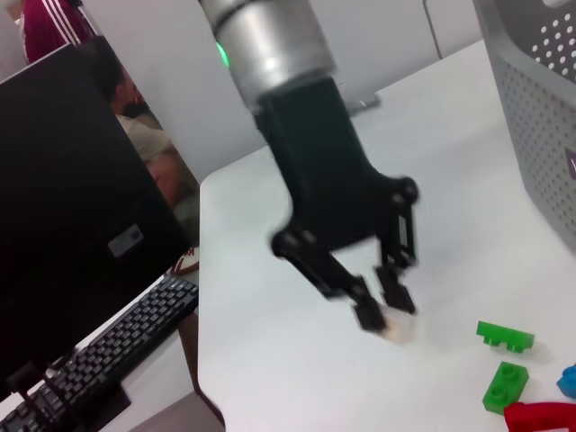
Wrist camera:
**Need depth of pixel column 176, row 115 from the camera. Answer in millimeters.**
Estimated at 772mm.

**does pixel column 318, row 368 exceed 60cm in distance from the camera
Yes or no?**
no

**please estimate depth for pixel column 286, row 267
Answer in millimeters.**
Roughly 524mm from the viewpoint.

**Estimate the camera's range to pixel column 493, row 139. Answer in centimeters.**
It's 53.5cm away.

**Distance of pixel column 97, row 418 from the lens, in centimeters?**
The camera is 77.3cm from pixel column 97, row 418.

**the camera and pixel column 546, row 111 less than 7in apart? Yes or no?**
no

